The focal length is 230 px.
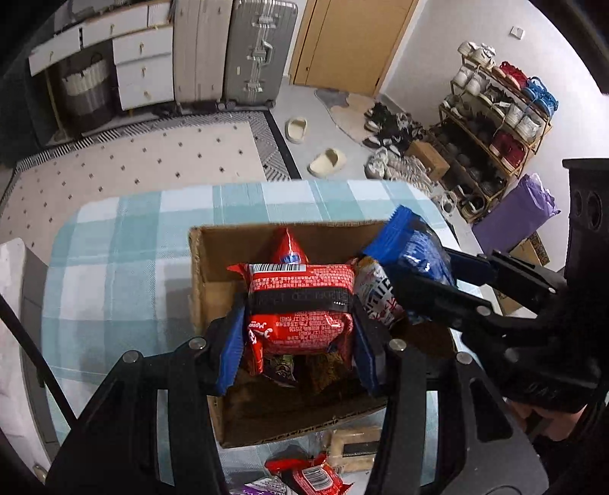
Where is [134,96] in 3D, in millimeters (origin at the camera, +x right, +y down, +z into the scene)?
(-1159, -1005, 1118)

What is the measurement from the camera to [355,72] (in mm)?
1967

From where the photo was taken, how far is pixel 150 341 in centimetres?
22.8

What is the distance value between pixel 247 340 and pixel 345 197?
374mm

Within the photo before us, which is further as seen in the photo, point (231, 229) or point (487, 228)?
point (487, 228)

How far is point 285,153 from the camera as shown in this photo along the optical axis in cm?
132.3

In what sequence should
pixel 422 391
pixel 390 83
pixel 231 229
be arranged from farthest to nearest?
pixel 390 83 > pixel 231 229 > pixel 422 391

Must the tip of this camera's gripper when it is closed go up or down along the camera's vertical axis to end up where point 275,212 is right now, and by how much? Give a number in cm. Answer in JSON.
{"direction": "up", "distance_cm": 7.7}

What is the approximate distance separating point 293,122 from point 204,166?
2.461ft

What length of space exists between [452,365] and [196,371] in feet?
0.29

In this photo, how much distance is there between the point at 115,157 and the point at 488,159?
256.3 cm

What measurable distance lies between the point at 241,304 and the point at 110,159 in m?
1.57

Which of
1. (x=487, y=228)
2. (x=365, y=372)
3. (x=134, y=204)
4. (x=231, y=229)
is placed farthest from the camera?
(x=487, y=228)

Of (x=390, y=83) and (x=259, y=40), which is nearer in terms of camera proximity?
(x=259, y=40)

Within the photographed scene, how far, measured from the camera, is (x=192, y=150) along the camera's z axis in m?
1.20

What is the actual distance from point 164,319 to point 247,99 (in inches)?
66.54

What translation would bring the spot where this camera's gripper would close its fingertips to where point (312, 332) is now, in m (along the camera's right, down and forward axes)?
(0.006, 0.005, -0.036)

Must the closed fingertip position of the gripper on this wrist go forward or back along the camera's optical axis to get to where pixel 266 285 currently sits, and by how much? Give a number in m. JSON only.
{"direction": "back", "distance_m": 0.023}

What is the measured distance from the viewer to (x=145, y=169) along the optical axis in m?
1.05

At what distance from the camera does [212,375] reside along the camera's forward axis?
66mm

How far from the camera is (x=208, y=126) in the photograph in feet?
4.44

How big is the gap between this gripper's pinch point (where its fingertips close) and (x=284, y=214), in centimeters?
26.0

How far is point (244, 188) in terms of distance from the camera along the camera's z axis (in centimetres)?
39.6

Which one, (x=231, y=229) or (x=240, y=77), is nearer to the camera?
(x=231, y=229)

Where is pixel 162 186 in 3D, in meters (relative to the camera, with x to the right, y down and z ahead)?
(-0.683, -0.263, 1.014)

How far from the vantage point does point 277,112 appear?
1594 mm

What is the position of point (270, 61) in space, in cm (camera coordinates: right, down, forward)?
(-19.1, -120.5, 125.7)
